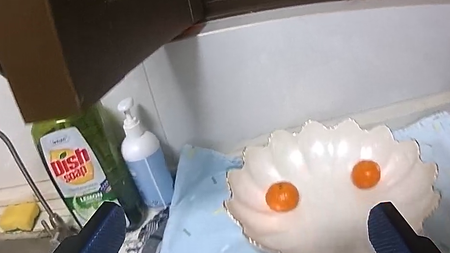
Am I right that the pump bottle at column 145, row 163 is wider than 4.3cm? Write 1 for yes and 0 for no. 1
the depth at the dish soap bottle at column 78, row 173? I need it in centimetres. 35.8cm
